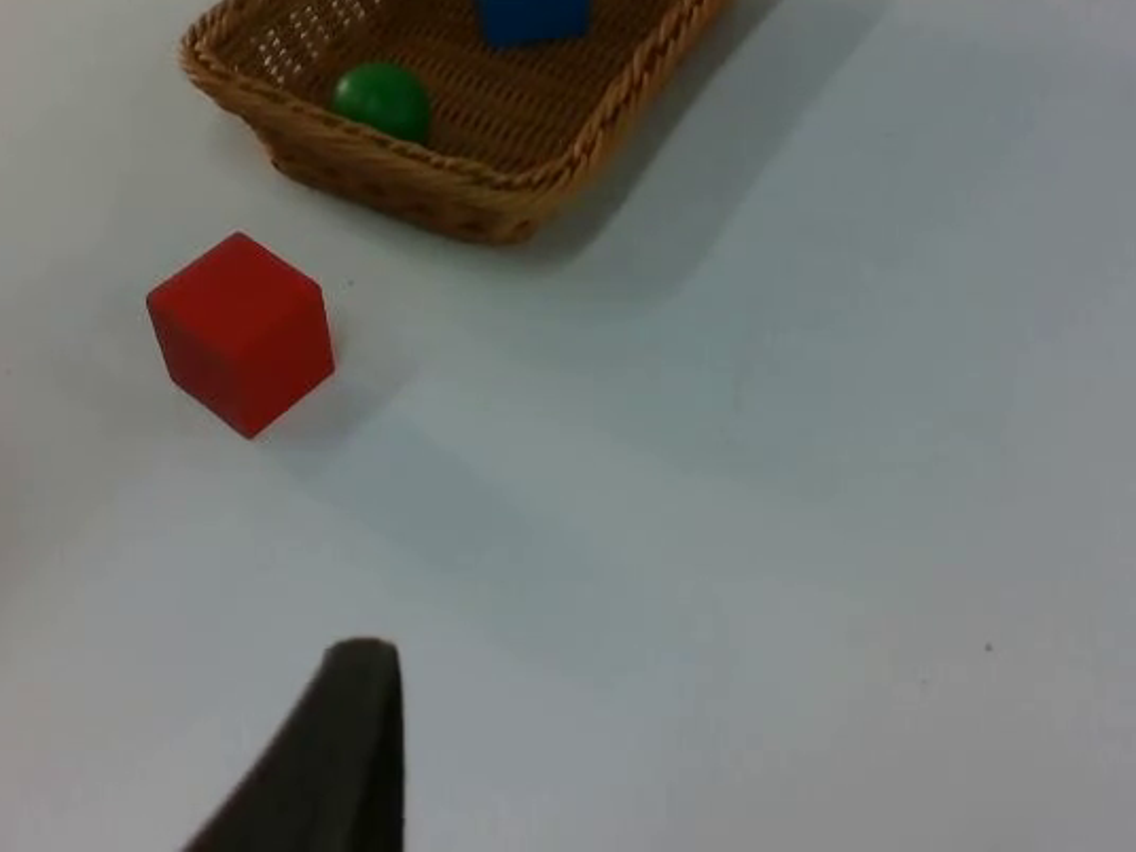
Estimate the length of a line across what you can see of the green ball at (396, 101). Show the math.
Physical span ≈ 4.2 cm
Endpoints: (341, 78), (431, 116)
Span in pixels = sqrt((431 - 341)^2 + (116 - 78)^2) = 98 px
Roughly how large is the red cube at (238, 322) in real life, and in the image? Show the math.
Physical span ≈ 6.5 cm
Endpoints: (192, 264), (298, 399)
Span in pixels = sqrt((298 - 192)^2 + (399 - 264)^2) = 172 px
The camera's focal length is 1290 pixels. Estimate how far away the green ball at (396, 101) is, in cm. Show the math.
Distance from the camera = focal length * physical span / span in pixels = 1290 * 4.2 / 98 = 55.3 cm
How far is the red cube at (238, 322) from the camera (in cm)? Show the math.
Distance from the camera = focal length * physical span / span in pixels = 1290 * 6.5 / 172 = 48.8 cm
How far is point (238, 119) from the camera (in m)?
0.622
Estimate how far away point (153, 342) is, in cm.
53.0
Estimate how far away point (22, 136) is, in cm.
62.1
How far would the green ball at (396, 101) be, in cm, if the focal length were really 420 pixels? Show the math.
Distance from the camera = focal length * physical span / span in pixels = 420 * 4.2 / 98 = 18.0 cm
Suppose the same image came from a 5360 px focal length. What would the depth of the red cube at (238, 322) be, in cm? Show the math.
Distance from the camera = focal length * physical span / span in pixels = 5360 * 6.5 / 172 = 202.6 cm
